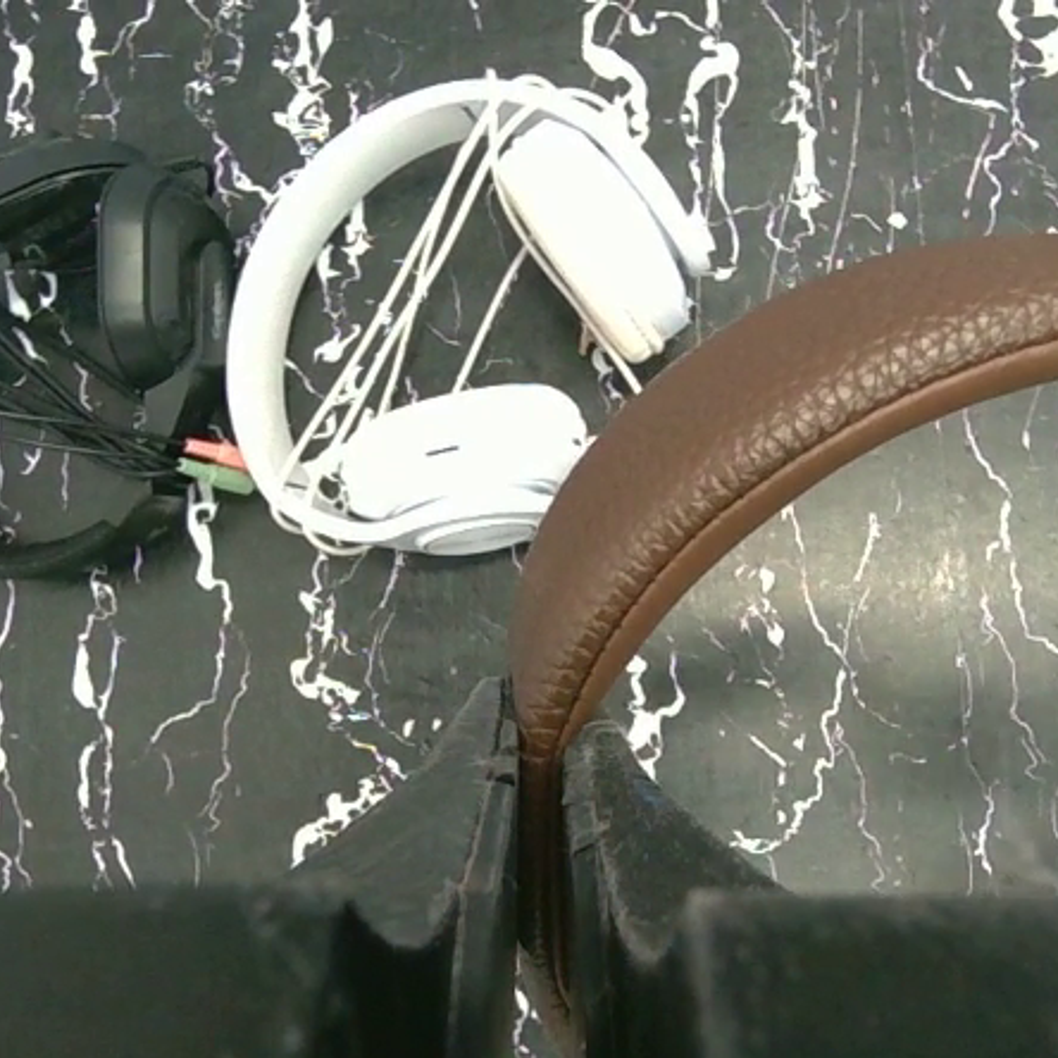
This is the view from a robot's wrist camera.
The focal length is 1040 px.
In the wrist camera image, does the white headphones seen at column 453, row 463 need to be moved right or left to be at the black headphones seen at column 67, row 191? Left.
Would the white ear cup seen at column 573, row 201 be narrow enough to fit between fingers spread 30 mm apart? No.
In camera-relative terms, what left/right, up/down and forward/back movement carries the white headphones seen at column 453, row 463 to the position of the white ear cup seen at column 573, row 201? Right 40 mm, up 89 mm and forward 1 mm.
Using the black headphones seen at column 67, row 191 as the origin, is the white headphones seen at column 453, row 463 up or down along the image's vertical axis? Down.
